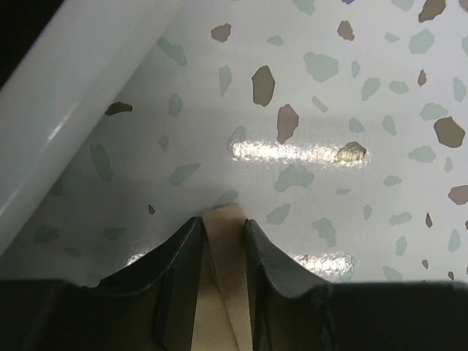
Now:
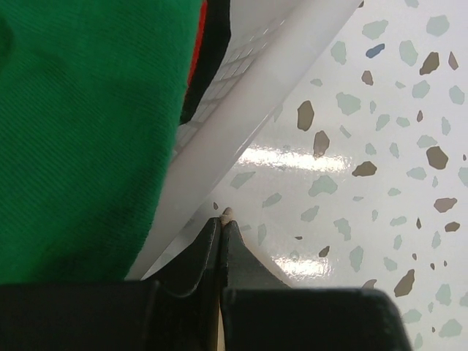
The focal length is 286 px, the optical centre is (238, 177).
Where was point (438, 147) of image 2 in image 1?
[450, 118]
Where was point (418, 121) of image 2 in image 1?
[420, 84]
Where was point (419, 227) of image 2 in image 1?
[429, 226]
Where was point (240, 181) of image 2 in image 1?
[181, 176]
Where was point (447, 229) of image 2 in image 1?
[467, 227]
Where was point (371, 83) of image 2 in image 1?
[351, 38]
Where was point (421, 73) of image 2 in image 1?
[421, 19]
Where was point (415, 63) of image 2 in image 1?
[412, 6]
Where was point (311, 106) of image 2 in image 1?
[271, 73]
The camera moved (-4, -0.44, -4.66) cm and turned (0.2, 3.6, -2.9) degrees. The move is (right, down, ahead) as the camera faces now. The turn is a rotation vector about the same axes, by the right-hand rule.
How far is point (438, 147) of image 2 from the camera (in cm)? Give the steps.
Match in image 1: (450, 118)
Lens distortion: small
With the camera's turn undone = (450, 118) rotated by (-0.2, -3.6, 2.9) degrees = (426, 131)
Shift in y = 131 − 147 = -16 px
Pixels from centre = 131 − 177 = -46 px
Depth = (focal length × move down − pixels from centre × move ahead) / shift = (286 × (-0.44) − (-46) × (-4.66)) / (-16) = (-125.84 − 214.36) / (-16) = -340.2 / (-16) = 21.3 cm
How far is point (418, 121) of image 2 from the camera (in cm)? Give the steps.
Match in image 1: (420, 84)
Lens distortion: small
With the camera's turn undone = (420, 84) rotated by (-0.2, -3.6, 2.9) degrees = (400, 97)
Shift in y = 97 − 121 = -24 px
Pixels from centre = 97 − 177 = -80 px
Depth = (focal length × move down − pixels from centre × move ahead) / shift = (286 × (-0.44) − (-80) × (-4.66)) / (-24) = (-125.84 − 372.8) / (-24) = -498.64 / (-24) = 20.8 cm
